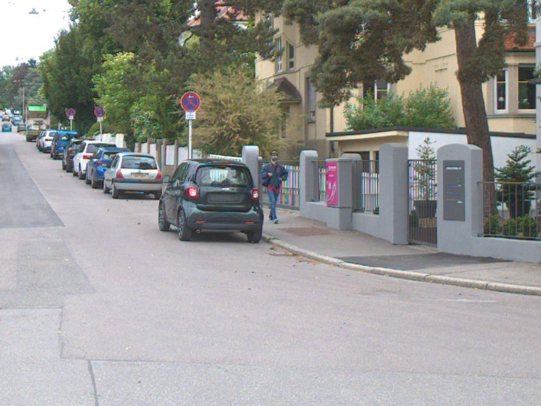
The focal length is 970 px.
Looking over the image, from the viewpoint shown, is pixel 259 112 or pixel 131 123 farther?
pixel 131 123

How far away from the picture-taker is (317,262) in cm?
1648

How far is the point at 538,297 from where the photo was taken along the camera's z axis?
503 inches

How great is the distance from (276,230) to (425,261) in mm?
5490

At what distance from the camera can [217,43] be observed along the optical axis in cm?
3773

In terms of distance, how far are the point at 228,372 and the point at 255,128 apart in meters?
27.8

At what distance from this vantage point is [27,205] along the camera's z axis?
27.2 m

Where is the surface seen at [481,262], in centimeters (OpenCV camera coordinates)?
(330, 88, 1575)

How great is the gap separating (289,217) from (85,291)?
513 inches

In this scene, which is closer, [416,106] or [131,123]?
[416,106]

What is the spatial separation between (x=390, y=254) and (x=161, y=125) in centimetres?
2547

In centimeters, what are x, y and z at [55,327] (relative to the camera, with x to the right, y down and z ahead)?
(-197, 110, 880)

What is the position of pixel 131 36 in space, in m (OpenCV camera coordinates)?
(-5.68, -6.51, 39.06)

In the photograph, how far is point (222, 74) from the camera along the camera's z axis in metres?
35.8

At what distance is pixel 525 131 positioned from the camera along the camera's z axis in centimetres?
3710

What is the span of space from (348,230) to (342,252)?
333 cm

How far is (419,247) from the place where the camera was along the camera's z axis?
1806cm

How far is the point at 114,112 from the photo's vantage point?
51205mm

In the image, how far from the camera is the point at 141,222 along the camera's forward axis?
2219 cm

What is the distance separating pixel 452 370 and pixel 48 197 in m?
24.8

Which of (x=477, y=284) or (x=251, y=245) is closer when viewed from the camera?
(x=477, y=284)

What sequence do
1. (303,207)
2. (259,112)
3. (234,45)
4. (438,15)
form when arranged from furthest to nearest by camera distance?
(234,45), (259,112), (303,207), (438,15)

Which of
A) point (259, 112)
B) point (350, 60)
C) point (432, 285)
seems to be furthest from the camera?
point (259, 112)
